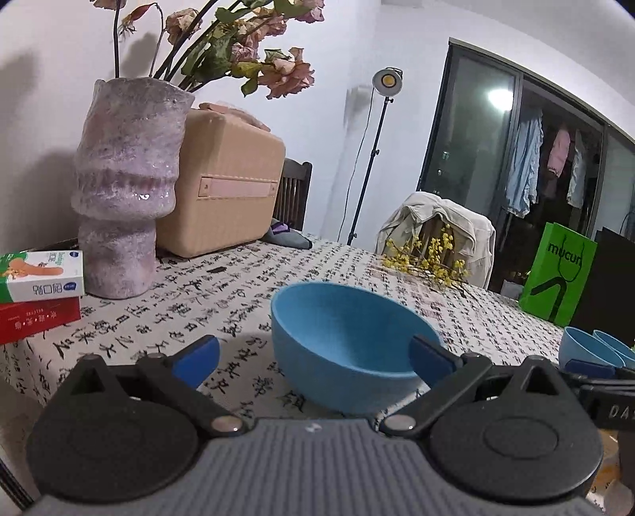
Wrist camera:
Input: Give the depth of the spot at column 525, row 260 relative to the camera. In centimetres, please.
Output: ~332.4 cm
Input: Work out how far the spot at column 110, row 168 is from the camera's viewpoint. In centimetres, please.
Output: ~22.7 cm
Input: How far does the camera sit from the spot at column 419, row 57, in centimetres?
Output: ~176.3 cm
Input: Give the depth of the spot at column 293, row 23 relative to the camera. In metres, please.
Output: ~0.772 m
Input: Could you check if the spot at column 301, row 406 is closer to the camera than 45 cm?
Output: Yep
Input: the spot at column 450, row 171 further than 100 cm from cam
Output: Yep
